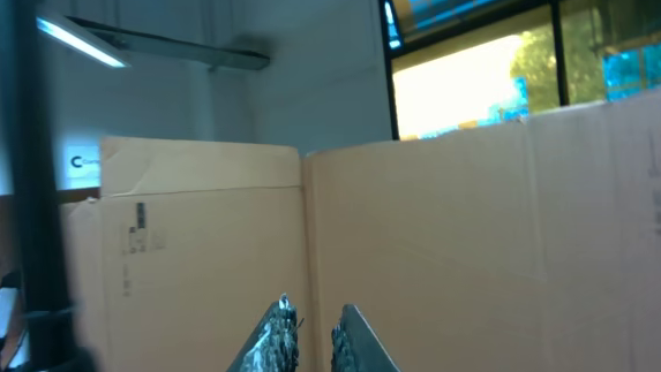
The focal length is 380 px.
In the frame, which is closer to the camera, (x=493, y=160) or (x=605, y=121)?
(x=605, y=121)

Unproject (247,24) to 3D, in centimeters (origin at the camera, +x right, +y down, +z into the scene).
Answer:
(-85.4, -165.8, 380.2)

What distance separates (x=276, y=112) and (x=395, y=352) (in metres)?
3.365

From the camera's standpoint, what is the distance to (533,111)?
236.8 cm

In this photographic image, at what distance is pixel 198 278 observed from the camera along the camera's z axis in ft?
3.401

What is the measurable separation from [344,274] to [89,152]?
317.3cm

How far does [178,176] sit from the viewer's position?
3.318 ft

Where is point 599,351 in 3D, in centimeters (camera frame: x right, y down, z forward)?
(49.3, 30.5, 69.4)

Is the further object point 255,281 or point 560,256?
point 255,281

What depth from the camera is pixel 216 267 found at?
108.1 cm

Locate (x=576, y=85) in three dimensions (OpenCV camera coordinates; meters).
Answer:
(1.438, -0.588, 2.203)

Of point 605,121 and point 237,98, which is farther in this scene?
point 237,98

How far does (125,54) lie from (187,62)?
794 millimetres

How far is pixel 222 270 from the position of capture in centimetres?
109.3

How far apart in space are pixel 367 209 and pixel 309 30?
2.948 metres

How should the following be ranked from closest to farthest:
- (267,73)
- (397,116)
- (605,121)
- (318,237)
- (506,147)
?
(605,121)
(506,147)
(318,237)
(397,116)
(267,73)

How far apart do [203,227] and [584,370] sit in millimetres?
937

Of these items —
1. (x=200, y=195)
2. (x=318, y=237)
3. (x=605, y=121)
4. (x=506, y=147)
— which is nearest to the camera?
(x=605, y=121)

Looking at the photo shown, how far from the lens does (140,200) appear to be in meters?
0.930

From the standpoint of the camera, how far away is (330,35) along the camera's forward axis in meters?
3.385

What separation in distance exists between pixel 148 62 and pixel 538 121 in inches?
155.33

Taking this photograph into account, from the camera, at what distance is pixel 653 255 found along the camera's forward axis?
63.3 cm

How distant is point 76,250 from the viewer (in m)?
0.824
